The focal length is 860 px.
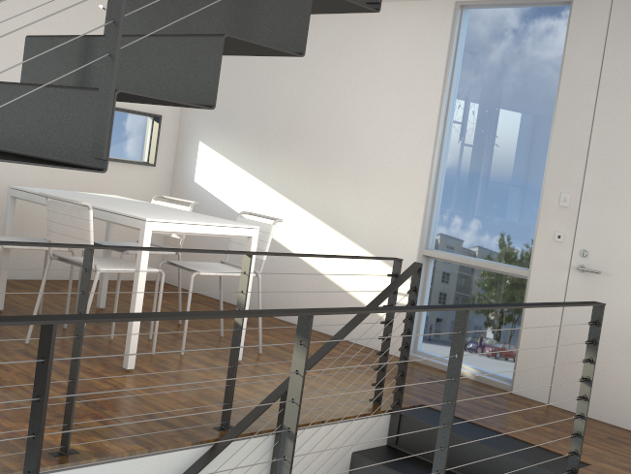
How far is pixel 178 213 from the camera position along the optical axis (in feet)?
15.4

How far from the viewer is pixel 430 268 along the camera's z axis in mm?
5261

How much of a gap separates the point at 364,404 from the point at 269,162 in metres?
2.59

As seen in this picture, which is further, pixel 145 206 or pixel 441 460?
pixel 145 206

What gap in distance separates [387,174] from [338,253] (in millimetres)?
647

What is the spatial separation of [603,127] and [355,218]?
1.79m

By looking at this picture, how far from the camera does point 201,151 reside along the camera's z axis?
6.77 meters

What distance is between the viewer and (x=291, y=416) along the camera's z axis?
2189mm

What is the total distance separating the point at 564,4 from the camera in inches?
183

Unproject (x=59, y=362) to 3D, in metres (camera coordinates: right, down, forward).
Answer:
(-1.20, 0.59, 4.14)

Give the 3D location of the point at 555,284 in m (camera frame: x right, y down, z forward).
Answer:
(1.29, 0.26, 4.55)

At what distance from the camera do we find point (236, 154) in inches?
255

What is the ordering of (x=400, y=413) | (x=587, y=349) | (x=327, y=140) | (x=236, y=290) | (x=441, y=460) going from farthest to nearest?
(x=236, y=290), (x=327, y=140), (x=400, y=413), (x=587, y=349), (x=441, y=460)

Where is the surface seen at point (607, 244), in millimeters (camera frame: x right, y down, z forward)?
(1506, 40, 4340)

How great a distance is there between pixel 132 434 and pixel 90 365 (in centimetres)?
99

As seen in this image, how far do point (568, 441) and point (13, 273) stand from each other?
4099mm

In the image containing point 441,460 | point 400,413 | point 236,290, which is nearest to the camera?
point 441,460

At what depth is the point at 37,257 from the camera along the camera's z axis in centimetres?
633

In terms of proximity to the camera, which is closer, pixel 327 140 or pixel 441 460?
pixel 441 460

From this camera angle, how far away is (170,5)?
2.48 m

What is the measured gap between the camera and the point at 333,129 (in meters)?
5.77

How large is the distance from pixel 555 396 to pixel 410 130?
184 cm

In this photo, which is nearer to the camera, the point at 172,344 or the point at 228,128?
the point at 172,344
